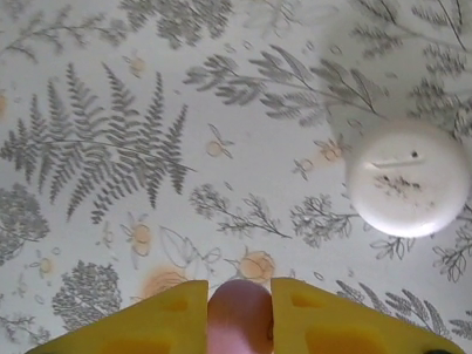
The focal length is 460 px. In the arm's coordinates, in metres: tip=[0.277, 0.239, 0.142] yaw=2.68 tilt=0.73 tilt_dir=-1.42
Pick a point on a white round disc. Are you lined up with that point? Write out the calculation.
White round disc: at (408, 179)
Where the gripper would land if lowered straight down: (238, 302)
Error right in the picture ≈ 0.022 m
Error up in the picture ≈ 0.026 m
Picture right, in the arm's axes = (cos(yaw), sin(yaw)) = (cos(2.68), sin(2.68)) = (-0.895, 0.445)
Picture up, in the arm's axes = (-sin(yaw), cos(yaw)) = (-0.445, -0.895)
Move = error right × picture right + error up × picture up = 0.022 × (-0.895, 0.445) + 0.026 × (-0.445, -0.895) = (-0.031, -0.013) m
Target = tip + move = (0.277, 0.239) + (-0.031, -0.013) = (0.246, 0.226) m
Length of the move = √((-0.031)² + (-0.013)²) = 0.034 m
Lined up (within 0.02 m)? 0.034 ≥ 0.02, so no
